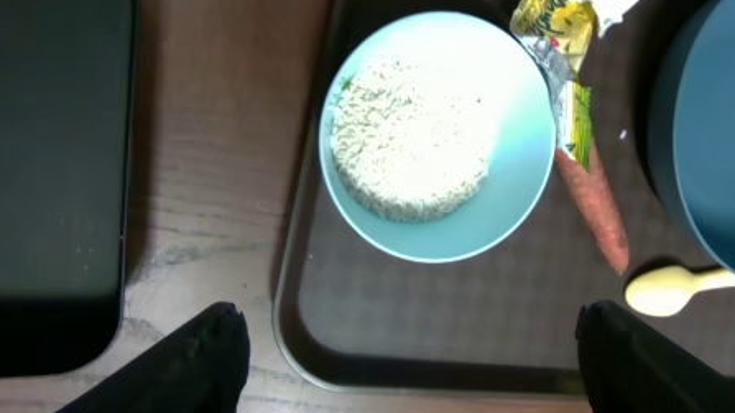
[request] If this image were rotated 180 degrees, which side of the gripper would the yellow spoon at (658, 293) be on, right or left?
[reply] left
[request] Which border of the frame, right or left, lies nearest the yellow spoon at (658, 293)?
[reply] right
